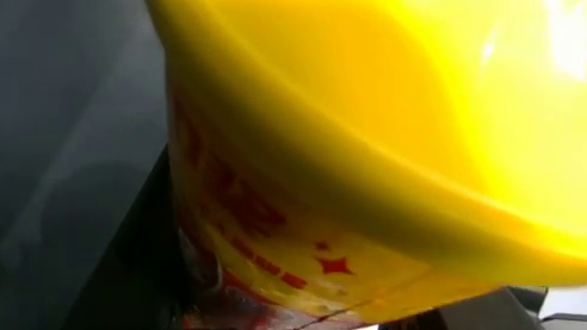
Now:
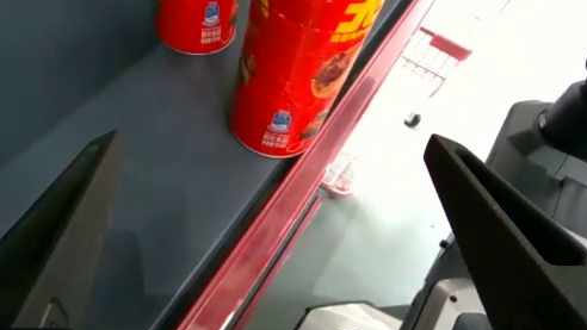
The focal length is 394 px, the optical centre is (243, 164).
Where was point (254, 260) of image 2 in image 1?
out of view
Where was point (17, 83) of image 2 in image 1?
out of view
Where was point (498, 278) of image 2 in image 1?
on the gripper
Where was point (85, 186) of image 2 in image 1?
on the gripper
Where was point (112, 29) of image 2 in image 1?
out of view
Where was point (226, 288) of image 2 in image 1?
out of view
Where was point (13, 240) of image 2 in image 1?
on the gripper
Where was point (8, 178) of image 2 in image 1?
out of view
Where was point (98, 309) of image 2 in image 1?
out of view
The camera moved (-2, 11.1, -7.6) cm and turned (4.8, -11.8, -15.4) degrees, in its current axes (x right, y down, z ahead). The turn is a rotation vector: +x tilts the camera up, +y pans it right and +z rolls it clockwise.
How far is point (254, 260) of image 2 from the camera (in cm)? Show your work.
Same point in image 1: out of view, so can't triangulate
Estimated depth ~ 24.7 cm
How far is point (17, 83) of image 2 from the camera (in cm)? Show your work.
Same point in image 1: out of view, so can't triangulate
Estimated depth ~ 27.8 cm
